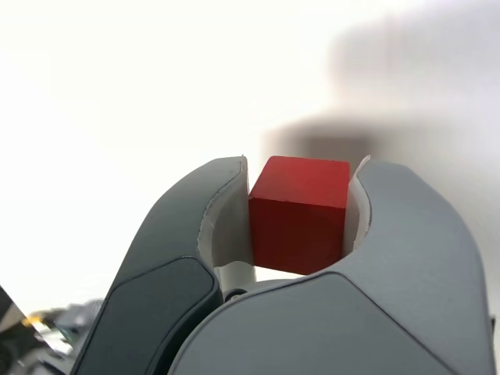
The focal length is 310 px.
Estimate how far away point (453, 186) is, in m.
0.203
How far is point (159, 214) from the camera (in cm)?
8.9
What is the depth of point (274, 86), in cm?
20.0
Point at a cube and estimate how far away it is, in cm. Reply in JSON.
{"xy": [301, 216], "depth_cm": 11.3}
